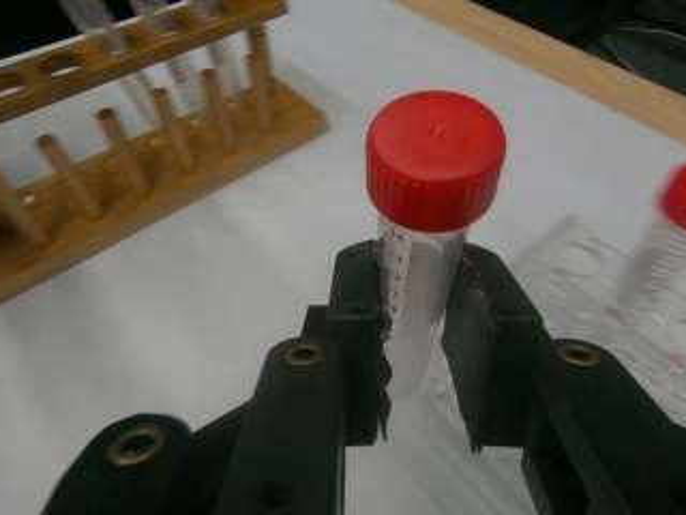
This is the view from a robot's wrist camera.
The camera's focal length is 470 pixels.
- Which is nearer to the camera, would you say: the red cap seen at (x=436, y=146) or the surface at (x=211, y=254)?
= red cap seen at (x=436, y=146)
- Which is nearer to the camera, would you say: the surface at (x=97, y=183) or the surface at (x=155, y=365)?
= surface at (x=155, y=365)
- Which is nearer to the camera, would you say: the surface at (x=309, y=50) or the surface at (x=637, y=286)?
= surface at (x=637, y=286)
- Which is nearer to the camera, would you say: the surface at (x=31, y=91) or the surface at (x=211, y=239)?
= surface at (x=31, y=91)
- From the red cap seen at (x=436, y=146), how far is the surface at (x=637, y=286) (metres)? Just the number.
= 0.139
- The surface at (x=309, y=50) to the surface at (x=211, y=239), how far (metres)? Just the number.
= 0.224
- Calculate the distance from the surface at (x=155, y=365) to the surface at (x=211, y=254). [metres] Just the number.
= 0.073
